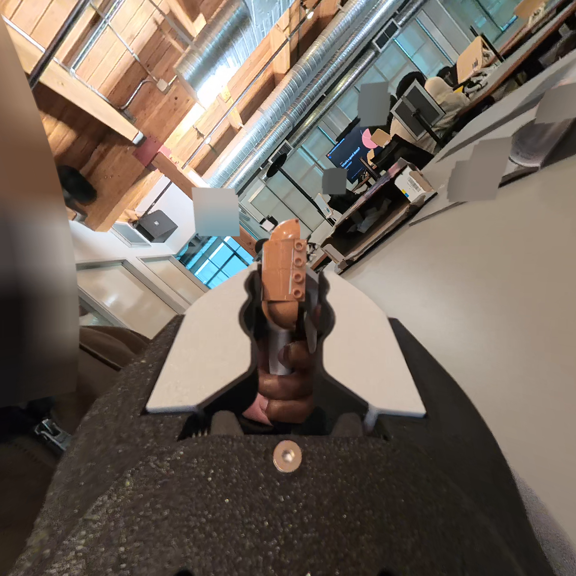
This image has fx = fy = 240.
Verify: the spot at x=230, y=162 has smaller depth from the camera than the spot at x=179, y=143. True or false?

False.

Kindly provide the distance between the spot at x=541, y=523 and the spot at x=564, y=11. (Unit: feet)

9.7 ft.

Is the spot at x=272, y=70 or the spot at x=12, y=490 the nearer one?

The spot at x=12, y=490.

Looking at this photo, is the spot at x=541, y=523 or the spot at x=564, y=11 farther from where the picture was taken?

The spot at x=564, y=11.

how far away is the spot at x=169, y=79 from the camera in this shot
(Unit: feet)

9.0 ft.

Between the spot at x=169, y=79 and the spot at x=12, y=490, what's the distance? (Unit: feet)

12.4 ft.

